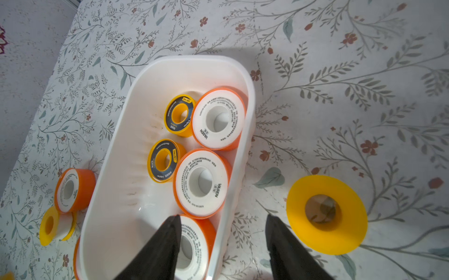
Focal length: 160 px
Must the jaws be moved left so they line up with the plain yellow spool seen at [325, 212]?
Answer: No.
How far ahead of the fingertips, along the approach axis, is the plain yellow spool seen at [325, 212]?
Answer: 4.3 centimetres.
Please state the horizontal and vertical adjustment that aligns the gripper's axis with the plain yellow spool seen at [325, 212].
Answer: 9.9 centimetres to the right / 4.1 centimetres down.
